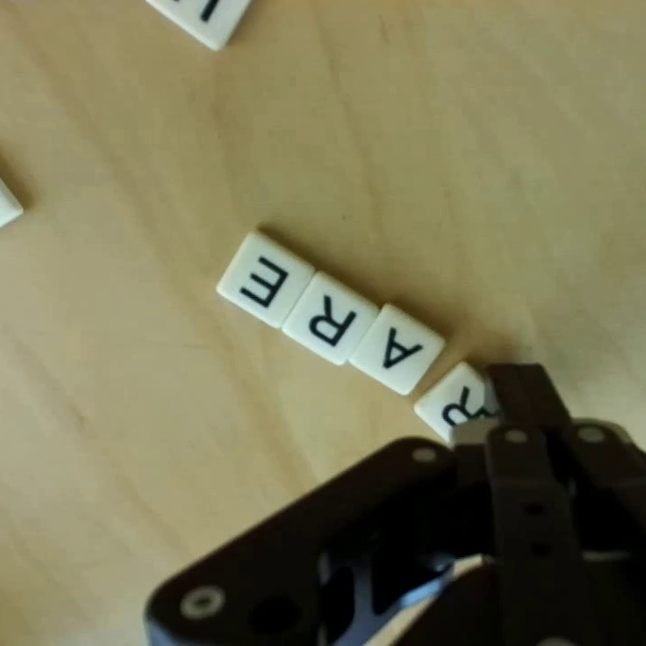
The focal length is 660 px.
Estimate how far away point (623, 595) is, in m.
0.09
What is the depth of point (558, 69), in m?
0.14
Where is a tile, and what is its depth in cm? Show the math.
Position in the image: (398, 348)
Opposite edges: (368, 331), (427, 370)
Size in pixels = √((427 − 368)² + (370 − 331)²) = 71 px
Actual size ≈ 1.8 cm
Distance from the camera = focal length × actual size ÷ size in pixels = 660 × 1.8 ÷ 71 = 16.7 cm
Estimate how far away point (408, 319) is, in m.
0.16
